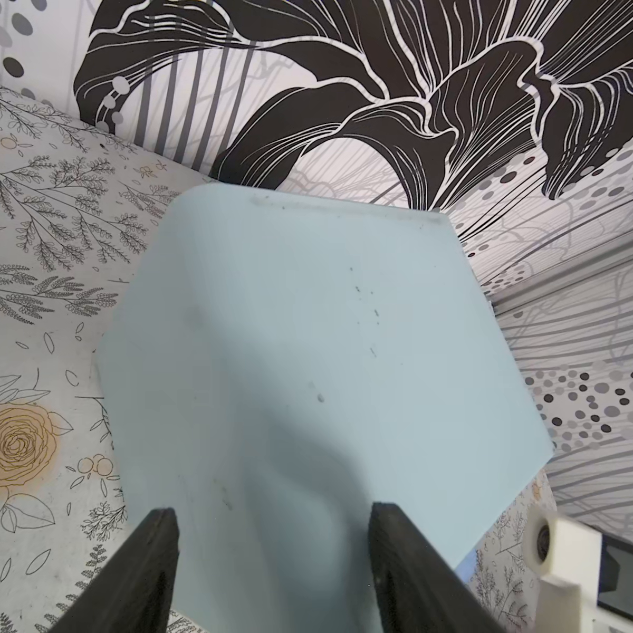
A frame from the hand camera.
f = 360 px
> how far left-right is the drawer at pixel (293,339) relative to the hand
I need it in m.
Right by 0.007 m
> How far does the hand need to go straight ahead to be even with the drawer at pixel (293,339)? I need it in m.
Approx. 0.030 m
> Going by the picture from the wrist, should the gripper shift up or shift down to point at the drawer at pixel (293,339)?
Up
